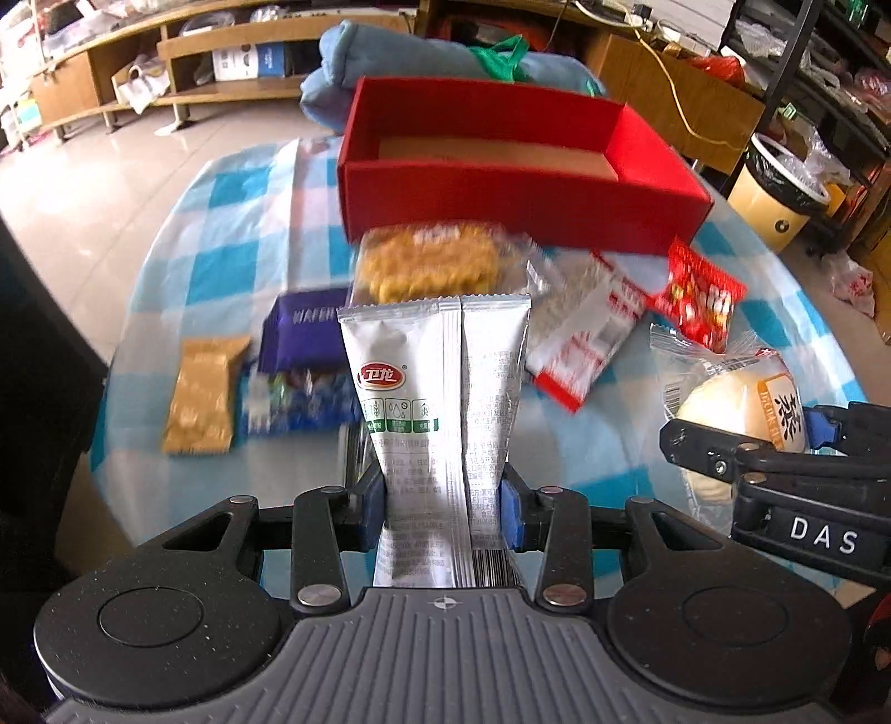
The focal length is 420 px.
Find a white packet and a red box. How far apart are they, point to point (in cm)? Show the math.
White packet: at (496, 323), depth ~ 13.9 cm
Red box: at (521, 157), depth ~ 36.3 cm
Gap in the image plane ~ 20.4 cm
Depth gap = 36.3 - 13.9 = 22.4 cm
Straight-line distance = sqrt(gap in the image plane**2 + depth gap**2) = sqrt(20.4**2 + 22.4**2) = 30.3 cm
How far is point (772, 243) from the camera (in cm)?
74.5
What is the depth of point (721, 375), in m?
0.136
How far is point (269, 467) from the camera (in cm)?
20.2
